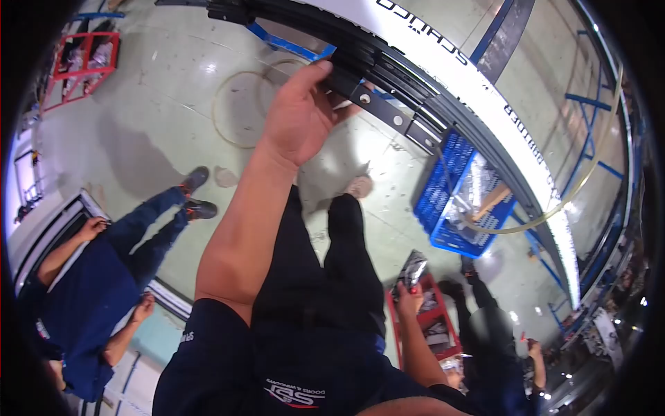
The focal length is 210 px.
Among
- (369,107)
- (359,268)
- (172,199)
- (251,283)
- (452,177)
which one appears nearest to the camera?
(369,107)

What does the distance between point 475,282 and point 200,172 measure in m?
1.936

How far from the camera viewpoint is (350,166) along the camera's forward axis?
1121 millimetres

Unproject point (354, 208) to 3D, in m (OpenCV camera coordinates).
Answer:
(0.110, -0.020, 1.005)

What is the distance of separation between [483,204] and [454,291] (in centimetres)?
86.5

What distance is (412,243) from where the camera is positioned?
1278mm

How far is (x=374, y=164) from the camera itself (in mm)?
1114

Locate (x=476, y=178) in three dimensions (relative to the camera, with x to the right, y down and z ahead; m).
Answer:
(0.801, -0.189, 0.963)

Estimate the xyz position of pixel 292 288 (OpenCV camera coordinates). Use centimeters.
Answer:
(-10.5, 20.3, 53.6)

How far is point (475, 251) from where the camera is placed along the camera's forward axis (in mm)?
1049

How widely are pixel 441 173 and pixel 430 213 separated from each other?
22.5 centimetres

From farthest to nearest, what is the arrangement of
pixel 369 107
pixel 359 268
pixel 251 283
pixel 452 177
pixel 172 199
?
pixel 172 199 > pixel 452 177 > pixel 359 268 > pixel 251 283 > pixel 369 107

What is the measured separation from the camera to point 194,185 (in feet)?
3.513

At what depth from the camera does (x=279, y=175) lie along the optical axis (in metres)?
0.237

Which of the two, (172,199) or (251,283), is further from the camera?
(172,199)

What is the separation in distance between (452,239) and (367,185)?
0.554 metres

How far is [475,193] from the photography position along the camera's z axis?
1003 mm

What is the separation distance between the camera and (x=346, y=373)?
0.452 m

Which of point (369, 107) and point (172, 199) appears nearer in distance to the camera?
point (369, 107)

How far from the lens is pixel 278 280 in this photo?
0.551 metres

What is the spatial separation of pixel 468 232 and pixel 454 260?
0.437 m

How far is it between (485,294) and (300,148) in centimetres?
150.0

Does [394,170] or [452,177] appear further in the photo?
[394,170]
